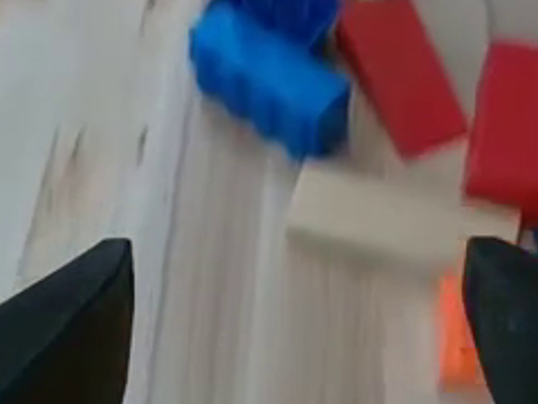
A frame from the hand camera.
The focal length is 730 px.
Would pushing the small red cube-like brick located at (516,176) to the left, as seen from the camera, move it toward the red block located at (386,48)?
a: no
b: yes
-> b
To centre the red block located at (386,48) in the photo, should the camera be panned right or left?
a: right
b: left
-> a
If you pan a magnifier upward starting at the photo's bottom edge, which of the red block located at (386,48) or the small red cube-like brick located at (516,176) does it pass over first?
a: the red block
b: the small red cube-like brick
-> b
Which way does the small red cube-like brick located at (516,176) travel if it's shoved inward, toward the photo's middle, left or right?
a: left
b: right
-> a
